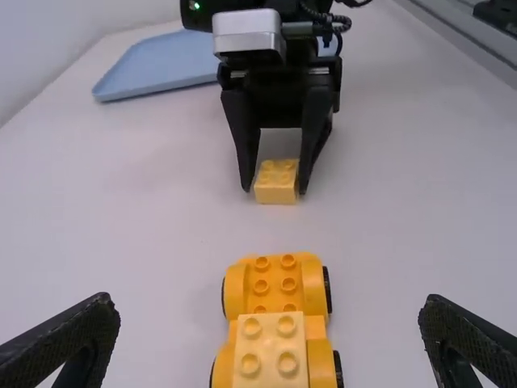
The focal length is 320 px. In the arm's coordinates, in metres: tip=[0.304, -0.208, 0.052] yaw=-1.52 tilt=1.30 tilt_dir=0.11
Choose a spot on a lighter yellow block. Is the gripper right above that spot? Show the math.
Lighter yellow block: at (271, 352)
Spot straight below the gripper: (295, 372)
Offset right in the image ≈ -0.011 m
Offset up in the image ≈ 0.010 m
Image right, in the arm's axes = (cos(yaw), sin(yaw)) = (cos(-1.52), sin(-1.52)) = (0.051, -0.999)
Image up, in the arm's axes = (-sin(yaw), cos(yaw)) = (0.999, 0.051)
Move = offset right × image right + offset up × image up = -0.011 × (0.051, -0.999) + 0.010 × (0.999, 0.051) = (0.009, 0.011) m
New position = tip + move = (0.304, -0.208) + (0.009, 0.011) = (0.313, -0.197) m
Distance to move = √(0.009² + 0.011²) = 0.014 m
Lined up (within 0.02 m)? 0.014 < 0.02, so yes
